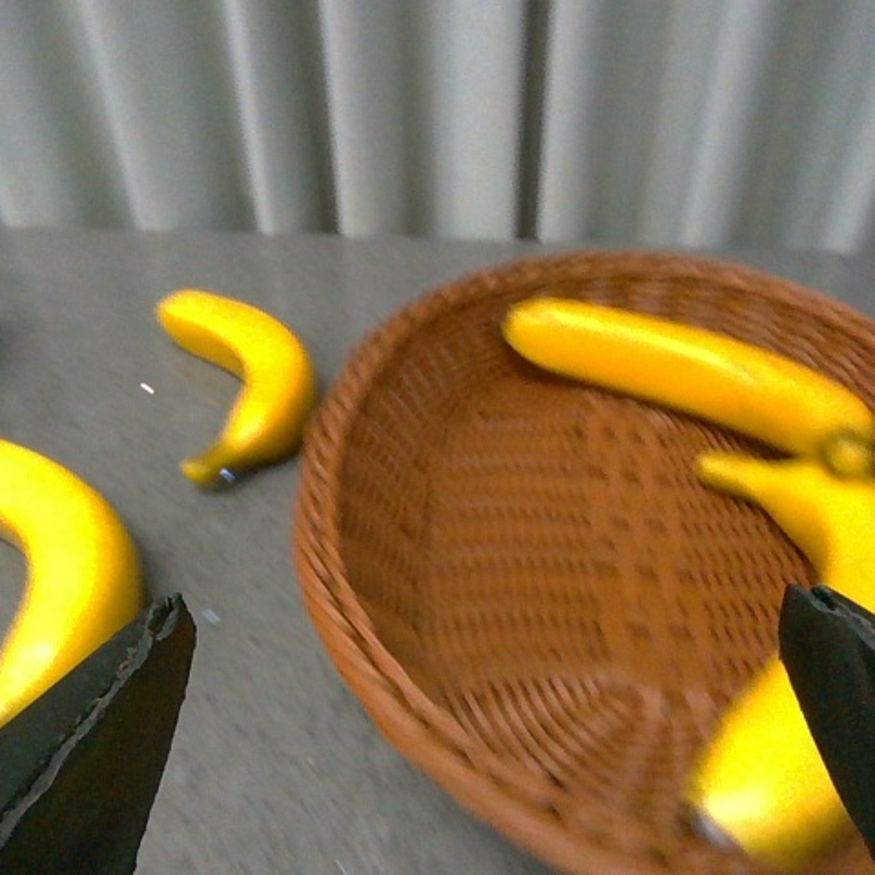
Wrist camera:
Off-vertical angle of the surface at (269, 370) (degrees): 80 degrees
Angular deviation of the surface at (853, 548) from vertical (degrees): 67 degrees
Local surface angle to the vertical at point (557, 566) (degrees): 89 degrees
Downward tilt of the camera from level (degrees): 36 degrees
